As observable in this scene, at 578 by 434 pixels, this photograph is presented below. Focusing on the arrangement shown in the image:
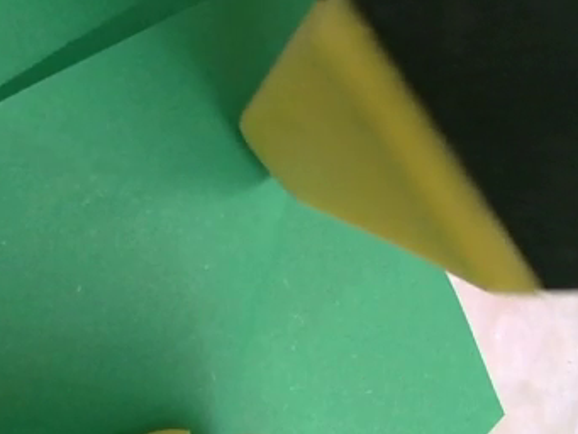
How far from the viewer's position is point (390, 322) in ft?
0.40

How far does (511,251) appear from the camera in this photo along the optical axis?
6.0 cm

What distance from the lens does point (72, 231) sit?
0.09 metres

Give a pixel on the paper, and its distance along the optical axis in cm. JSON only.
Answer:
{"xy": [80, 268], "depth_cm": 8.6}

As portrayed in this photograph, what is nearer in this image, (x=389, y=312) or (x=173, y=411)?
(x=173, y=411)

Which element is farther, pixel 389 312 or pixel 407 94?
pixel 389 312

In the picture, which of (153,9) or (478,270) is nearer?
(478,270)

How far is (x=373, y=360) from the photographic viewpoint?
0.385 feet

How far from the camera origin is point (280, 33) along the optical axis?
0.11 metres

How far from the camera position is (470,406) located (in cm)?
13.2

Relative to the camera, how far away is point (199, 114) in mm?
99

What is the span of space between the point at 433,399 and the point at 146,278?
2.45 inches

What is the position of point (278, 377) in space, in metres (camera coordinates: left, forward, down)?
(0.002, 0.105, 0.025)

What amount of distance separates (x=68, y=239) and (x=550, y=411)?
112 millimetres

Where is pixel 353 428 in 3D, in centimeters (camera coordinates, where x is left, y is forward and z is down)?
(-1.1, 11.3, 3.5)

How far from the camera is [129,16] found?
9.4 cm

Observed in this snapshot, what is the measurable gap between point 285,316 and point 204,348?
0.02 m

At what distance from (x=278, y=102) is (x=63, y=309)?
3.8cm
